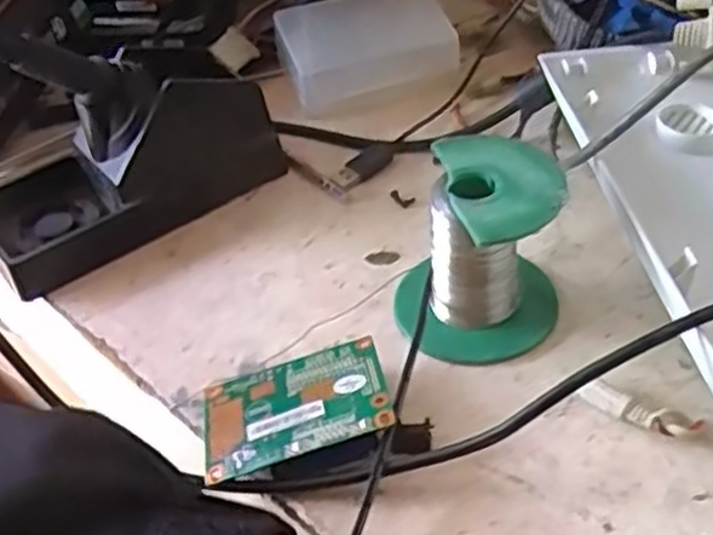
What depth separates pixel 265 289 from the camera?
1.281ft

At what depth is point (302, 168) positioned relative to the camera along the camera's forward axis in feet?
1.47

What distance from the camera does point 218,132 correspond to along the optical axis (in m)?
0.43

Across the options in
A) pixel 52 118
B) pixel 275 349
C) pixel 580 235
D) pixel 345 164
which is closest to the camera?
pixel 275 349

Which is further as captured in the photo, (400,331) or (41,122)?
(41,122)

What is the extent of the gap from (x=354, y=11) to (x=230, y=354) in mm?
249

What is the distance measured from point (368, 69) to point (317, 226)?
0.12 metres

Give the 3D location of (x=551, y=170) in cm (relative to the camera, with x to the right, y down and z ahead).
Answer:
(7.5, -3.8, 32.5)

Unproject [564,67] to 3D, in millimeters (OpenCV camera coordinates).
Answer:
(99, -95, 400)

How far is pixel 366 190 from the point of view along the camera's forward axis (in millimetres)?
437

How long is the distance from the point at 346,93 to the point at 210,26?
11.2 cm

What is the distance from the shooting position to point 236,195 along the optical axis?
44.2 centimetres

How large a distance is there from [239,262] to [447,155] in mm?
120

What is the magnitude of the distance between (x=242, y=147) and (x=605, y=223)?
0.19 meters

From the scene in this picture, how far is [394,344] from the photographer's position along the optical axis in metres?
0.36

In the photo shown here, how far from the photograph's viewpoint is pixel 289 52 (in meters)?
0.49

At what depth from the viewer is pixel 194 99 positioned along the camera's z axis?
0.41m

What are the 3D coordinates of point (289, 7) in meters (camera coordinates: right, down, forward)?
(-0.040, -0.157, 0.513)

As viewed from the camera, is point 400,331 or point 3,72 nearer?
point 400,331

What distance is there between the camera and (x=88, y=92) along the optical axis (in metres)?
0.39

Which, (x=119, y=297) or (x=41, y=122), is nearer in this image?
(x=119, y=297)

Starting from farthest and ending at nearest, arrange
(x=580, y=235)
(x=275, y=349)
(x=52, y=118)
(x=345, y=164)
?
(x=52, y=118) → (x=345, y=164) → (x=580, y=235) → (x=275, y=349)

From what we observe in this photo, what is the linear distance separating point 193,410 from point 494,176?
0.501 ft
